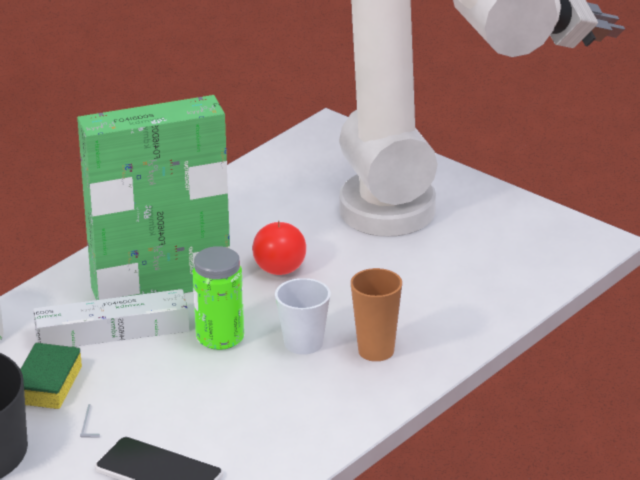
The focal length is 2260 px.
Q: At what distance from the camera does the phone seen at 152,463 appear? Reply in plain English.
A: Somewhere near 2.72 meters.
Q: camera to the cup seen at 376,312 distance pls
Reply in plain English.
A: About 2.85 meters from the camera.
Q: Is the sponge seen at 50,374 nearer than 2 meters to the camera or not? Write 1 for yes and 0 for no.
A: 0
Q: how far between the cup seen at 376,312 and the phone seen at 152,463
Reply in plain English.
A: My estimate is 0.35 meters.
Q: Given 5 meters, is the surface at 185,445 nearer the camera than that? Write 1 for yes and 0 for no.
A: 1
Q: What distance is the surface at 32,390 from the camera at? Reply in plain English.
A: Maybe 2.82 meters.
